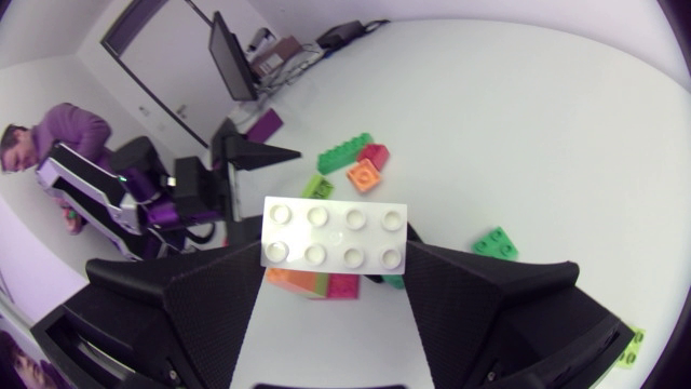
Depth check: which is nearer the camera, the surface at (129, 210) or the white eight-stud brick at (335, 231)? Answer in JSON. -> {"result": "white eight-stud brick at (335, 231)"}
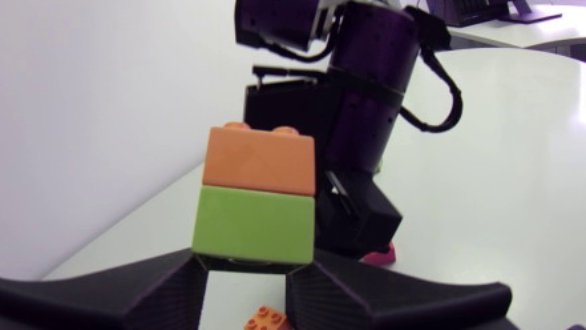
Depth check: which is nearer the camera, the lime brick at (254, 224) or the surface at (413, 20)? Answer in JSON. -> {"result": "lime brick at (254, 224)"}
